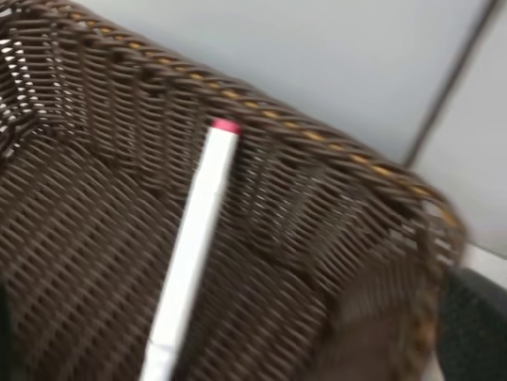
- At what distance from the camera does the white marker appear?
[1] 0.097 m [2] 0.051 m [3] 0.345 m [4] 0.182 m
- [3] 0.345 m
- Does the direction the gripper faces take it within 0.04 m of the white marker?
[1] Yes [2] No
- [2] No
